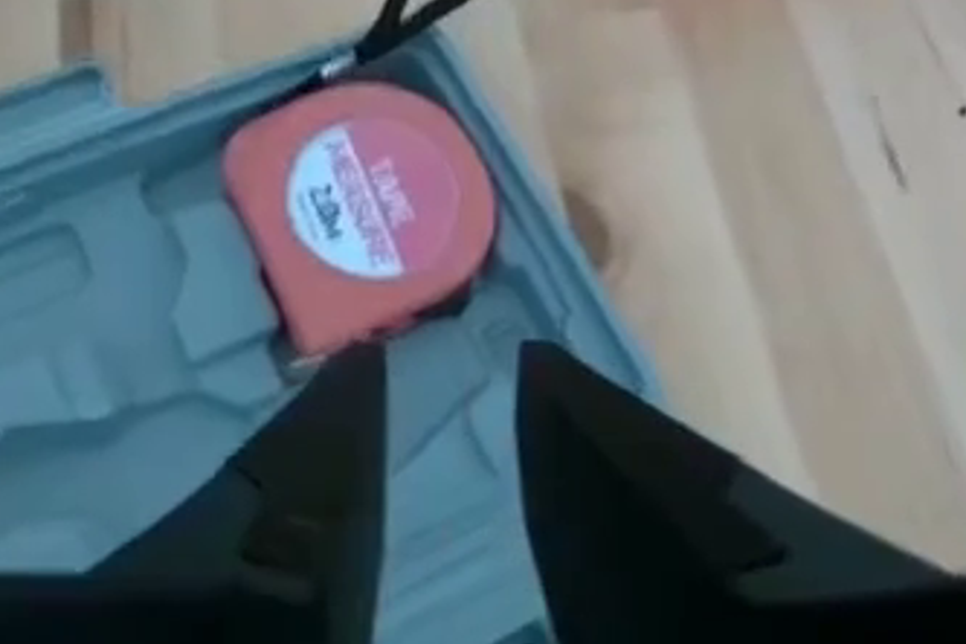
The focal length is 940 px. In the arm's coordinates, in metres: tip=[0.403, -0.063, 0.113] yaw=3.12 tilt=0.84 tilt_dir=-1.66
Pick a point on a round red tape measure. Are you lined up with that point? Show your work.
Round red tape measure: pixel (355, 198)
Spot straight below the gripper: (363, 537)
Gap right in the picture ≈ -0.004 m
Gap up in the picture ≈ 0.072 m
Picture right, in the arm's axes = (cos(yaw), sin(yaw)) = (cos(3.12), sin(3.12)) = (-1.000, 0.022)
Picture up, in the arm's axes = (-sin(yaw), cos(yaw)) = (-0.022, -1.000)
Move = gap right * picture right + gap up * picture up = -0.004 * (-1.000, 0.022) + 0.072 * (-0.022, -1.000) = (0.002, -0.072) m
Goal = tip + move = (0.403, -0.063) + (0.002, -0.072) = (0.405, -0.135) m
Length of the move = sqrt(0.002^2 + (-0.072)^2) = 0.072 m
Lined up (within 0.02 m)? 0.072 >= 0.02, so no
